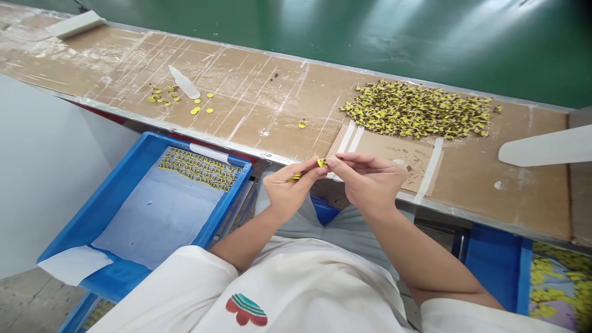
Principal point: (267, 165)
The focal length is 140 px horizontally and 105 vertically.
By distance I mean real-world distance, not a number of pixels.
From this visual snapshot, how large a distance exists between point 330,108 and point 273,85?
186 millimetres

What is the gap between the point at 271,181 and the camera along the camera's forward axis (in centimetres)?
22.1

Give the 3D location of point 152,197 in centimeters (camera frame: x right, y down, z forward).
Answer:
(-46.3, 16.8, 58.1)

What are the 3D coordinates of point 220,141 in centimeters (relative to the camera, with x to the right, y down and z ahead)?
(-12.3, -8.2, 38.0)

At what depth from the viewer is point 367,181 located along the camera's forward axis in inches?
7.24

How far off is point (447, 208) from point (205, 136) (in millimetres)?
609

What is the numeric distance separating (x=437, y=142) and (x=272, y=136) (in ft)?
1.322

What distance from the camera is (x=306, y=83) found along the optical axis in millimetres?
414

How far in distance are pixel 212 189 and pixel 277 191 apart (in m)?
0.431

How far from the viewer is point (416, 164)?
33.6cm

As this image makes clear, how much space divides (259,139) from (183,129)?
0.218 metres

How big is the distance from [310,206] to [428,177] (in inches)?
12.00

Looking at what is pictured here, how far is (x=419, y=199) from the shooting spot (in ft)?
1.047

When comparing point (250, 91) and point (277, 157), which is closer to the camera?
point (277, 157)

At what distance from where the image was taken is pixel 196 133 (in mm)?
392

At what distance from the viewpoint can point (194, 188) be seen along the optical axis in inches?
22.94

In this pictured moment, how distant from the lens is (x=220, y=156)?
0.489 metres

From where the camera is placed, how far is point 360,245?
376 mm

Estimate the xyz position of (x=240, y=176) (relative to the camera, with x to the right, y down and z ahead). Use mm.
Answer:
(-88, 45, 463)
